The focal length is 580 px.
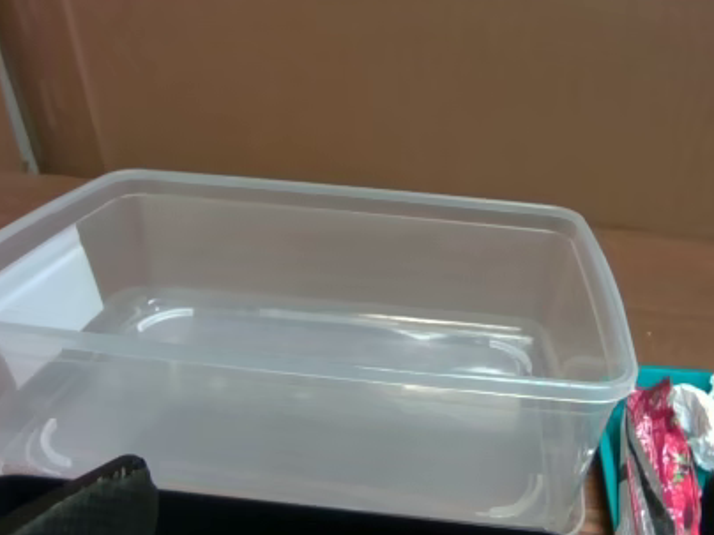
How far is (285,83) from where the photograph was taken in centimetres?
59.7

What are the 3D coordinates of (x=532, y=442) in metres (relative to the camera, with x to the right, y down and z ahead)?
(0.073, 0.073, 0.229)

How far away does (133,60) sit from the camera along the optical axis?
0.625 m

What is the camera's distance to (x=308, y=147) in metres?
0.624

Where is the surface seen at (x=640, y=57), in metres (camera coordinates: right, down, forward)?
(0.260, -0.193, 0.501)

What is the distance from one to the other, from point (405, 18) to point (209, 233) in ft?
0.932

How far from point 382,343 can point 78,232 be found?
20.0 cm

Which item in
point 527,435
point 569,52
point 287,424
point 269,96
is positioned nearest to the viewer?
point 527,435

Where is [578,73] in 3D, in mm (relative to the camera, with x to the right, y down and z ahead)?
(209, -183, 521)

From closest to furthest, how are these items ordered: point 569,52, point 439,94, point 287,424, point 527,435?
point 527,435 < point 287,424 < point 569,52 < point 439,94

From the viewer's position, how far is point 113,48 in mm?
623

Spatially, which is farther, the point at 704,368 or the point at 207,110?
the point at 207,110

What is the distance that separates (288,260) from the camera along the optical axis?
0.413 metres

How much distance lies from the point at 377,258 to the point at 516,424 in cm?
19.5

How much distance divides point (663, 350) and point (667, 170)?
231 mm

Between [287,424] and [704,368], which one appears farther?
[704,368]

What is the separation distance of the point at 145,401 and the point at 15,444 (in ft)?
0.280

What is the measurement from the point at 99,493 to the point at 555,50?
0.538m

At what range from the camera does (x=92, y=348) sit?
0.781 ft

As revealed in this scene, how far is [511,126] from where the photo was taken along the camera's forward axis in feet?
1.837

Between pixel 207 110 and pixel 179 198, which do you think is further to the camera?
pixel 207 110

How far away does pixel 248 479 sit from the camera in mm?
279

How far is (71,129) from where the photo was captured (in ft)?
2.248
